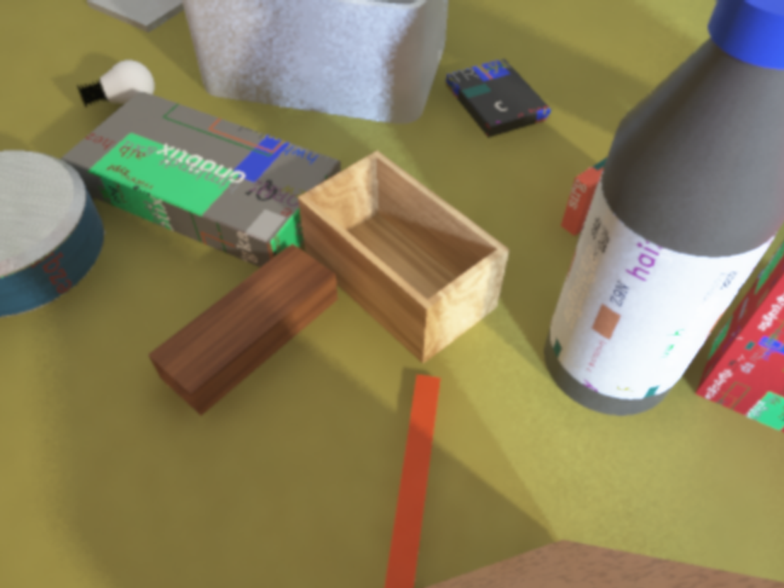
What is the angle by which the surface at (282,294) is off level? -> 0°
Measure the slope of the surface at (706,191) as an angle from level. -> 65°
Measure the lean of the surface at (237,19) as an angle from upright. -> 0°
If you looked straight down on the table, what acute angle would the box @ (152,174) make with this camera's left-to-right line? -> 27°
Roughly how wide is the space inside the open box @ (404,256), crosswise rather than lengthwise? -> 4.1 cm
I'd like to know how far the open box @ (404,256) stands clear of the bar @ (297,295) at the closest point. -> 0.5 cm
